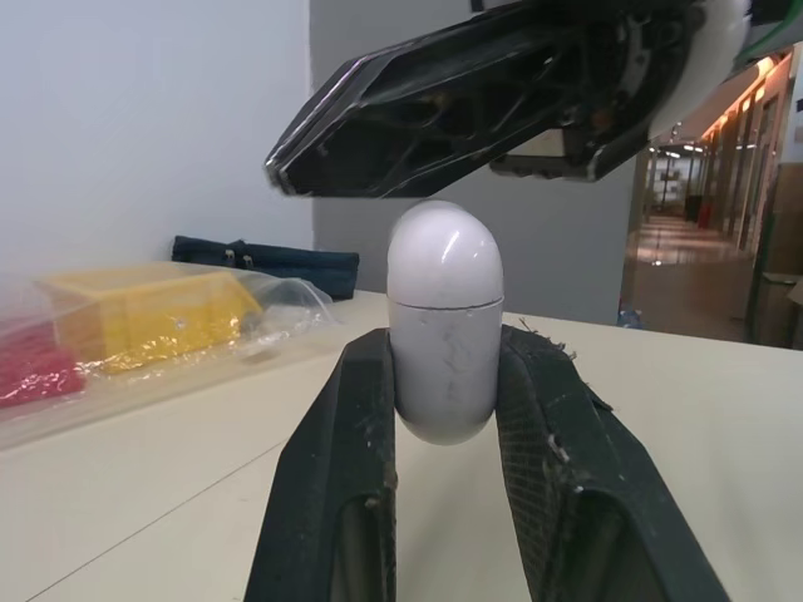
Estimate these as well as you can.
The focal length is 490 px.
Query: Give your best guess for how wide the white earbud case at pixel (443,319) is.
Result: 19mm
